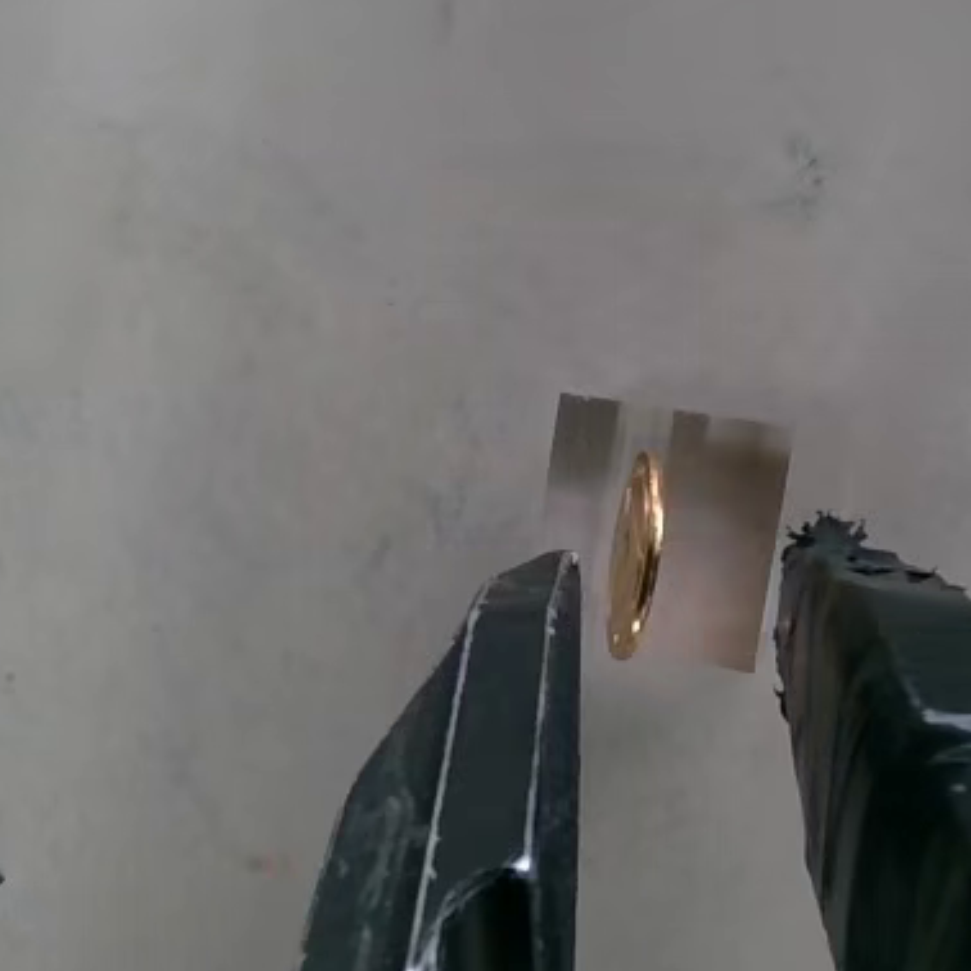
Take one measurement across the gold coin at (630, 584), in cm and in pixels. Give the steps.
Real size ≈ 2.6 cm
Edges: (620, 658), (650, 455)
Size in pixels = √((650 − 620)² + (658 − 455)²) = 205 px
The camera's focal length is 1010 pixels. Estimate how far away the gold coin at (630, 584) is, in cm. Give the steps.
Distance = focal length × real size ÷ size in pixels = 1010 × 2.6 ÷ 205 = 12.8 cm
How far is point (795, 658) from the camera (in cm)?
9.3
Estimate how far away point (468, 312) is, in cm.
13.6
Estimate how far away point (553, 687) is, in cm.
7.5
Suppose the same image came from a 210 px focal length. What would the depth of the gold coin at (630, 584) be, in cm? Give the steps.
Distance = focal length × real size ÷ size in pixels = 210 × 2.6 ÷ 205 = 2.7 cm
